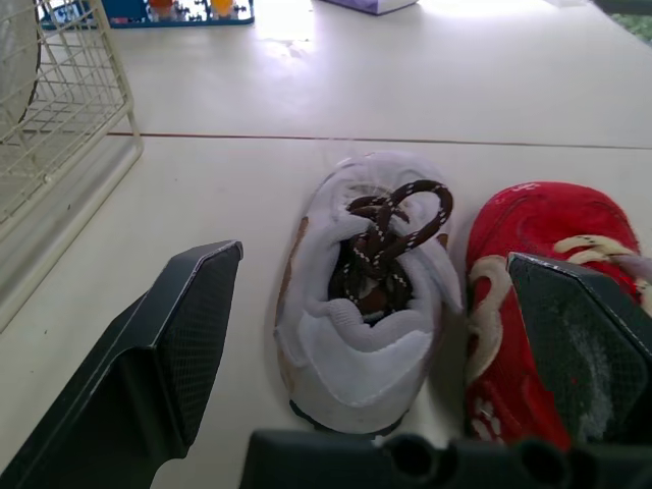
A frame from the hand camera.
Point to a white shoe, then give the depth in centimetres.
367,306, 13.7 centimetres
